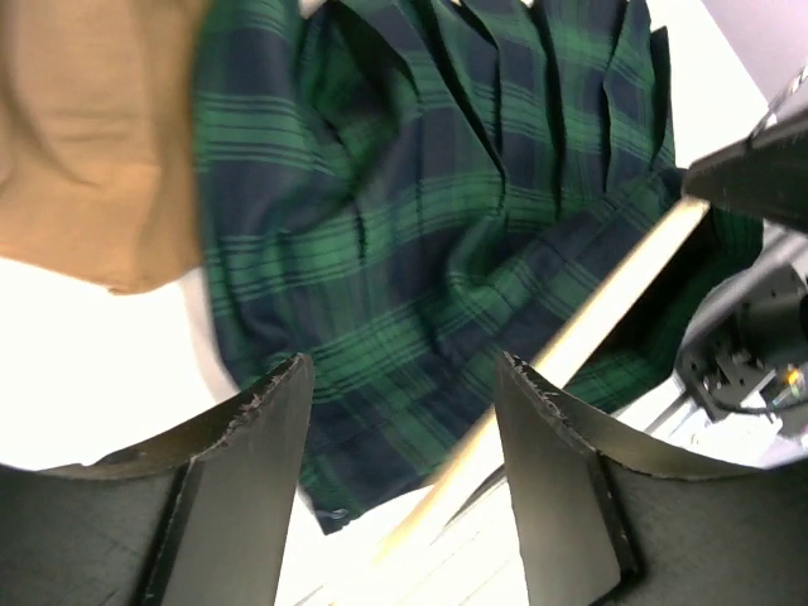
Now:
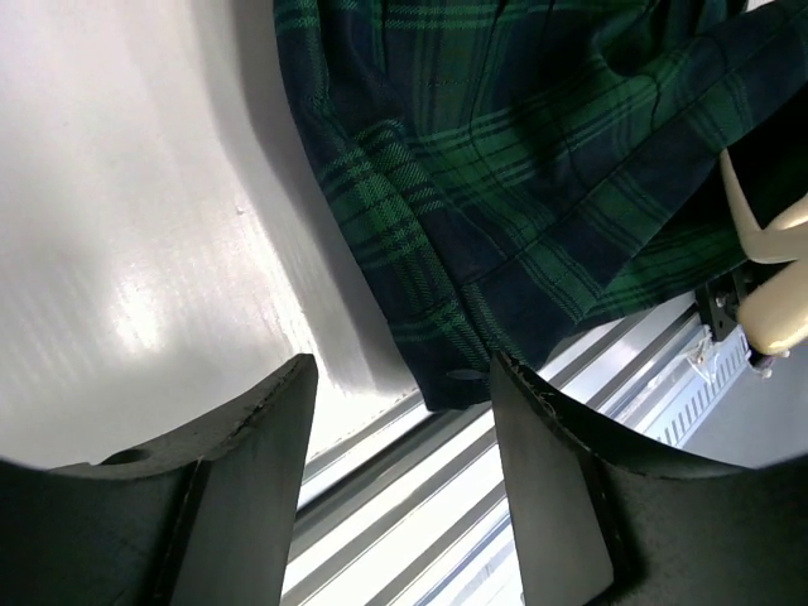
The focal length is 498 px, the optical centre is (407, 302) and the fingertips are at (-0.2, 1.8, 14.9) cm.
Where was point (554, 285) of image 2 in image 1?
[408, 444]
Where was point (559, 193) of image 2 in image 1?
[445, 364]
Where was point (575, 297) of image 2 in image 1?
[424, 451]
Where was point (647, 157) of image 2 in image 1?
[510, 333]
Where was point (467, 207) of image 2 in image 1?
[348, 392]
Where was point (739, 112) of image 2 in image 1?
[584, 286]
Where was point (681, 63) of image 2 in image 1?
[516, 269]
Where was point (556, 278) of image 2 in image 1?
[412, 438]
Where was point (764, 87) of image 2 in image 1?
[605, 264]
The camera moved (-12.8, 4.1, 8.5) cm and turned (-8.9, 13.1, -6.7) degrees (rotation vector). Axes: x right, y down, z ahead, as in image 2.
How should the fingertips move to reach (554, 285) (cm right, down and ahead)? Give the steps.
Match in image 1: (408, 444)
Lens distortion: small
Without the rotation = (408, 444) rotated by (8.9, -13.1, 6.7) degrees = (282, 358)
Shift in x = 282 - 554 = -272 px
Pixels from centre = 282 - 407 = -125 px
Depth = (focal length * move right - pixels from centre * move ahead) / shift = (498 * (-12.8) - (-125) * 8.5) / (-272) = (-6374.4 - (-1062.5)) / (-272) = -5311.9 / (-272) = 19.5 cm
Right of the camera = (x - centre x) * depth / focal length = (554 - 407) * 19.5 / 498 = 5.8 cm
Down from the camera = (y - centre y) * depth / focal length = (285 - 302) * 19.5 / 498 = -0.7 cm
Offset = (right, down, depth) - fingertips = (5.8, -0.7, 19.5) - (-0.2, 1.8, 14.9) = (6.0, -2.5, 4.6) cm
Would the fingertips close on that exact spot? no
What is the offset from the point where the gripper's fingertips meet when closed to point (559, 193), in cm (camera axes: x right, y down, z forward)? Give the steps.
Match in image 1: (445, 364)
Lens distortion: small
Without the rotation = (445, 364) rotated by (8.9, -13.1, 6.7) degrees = (328, 284)
Shift in x = 328 - 559 = -231 px
Pixels from centre = 328 - 407 = -79 px
Depth = (focal length * move right - pixels from centre * move ahead) / shift = (498 * (-12.8) - (-79) * 8.5) / (-231) = (-6374.4 - (-671.5)) / (-231) = -5702.9 / (-231) = 24.7 cm
Right of the camera = (x - centre x) * depth / focal length = (559 - 407) * 24.7 / 498 = 7.5 cm
Down from the camera = (y - centre y) * depth / focal length = (193 - 302) * 24.7 / 498 = -5.4 cm
Offset = (right, down, depth) - fingertips = (7.5, -5.4, 24.7) - (-0.2, 1.8, 14.9) = (7.7, -7.2, 9.8) cm
Would the fingertips close on that exact spot? no
